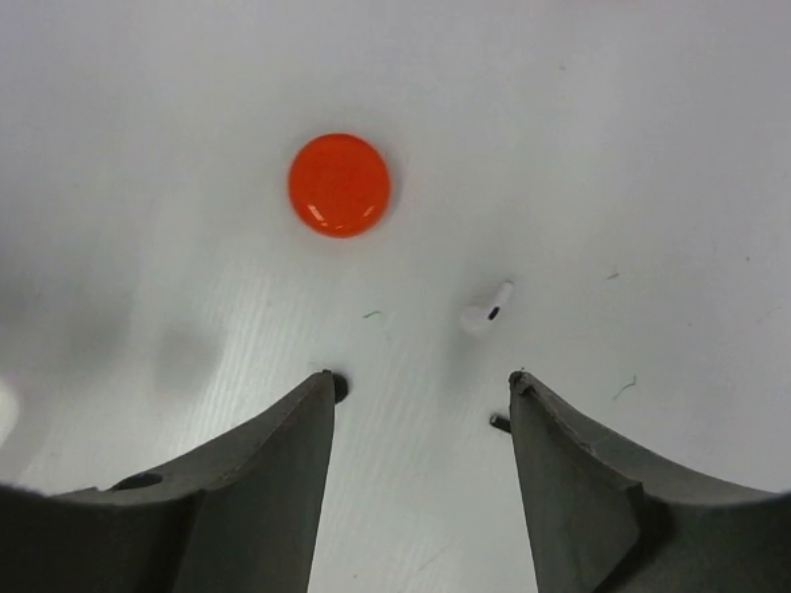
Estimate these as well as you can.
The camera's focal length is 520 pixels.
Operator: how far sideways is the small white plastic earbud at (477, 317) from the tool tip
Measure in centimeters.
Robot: Right: 3 centimeters.
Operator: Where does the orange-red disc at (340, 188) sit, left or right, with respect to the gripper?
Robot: Left.
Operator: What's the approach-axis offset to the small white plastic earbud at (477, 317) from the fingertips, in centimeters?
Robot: 9 centimeters.
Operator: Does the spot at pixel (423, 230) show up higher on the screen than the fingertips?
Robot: Yes.
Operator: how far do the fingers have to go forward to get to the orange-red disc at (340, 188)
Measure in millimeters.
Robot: 121 millimeters.
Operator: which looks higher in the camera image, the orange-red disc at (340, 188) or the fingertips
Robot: The orange-red disc at (340, 188).
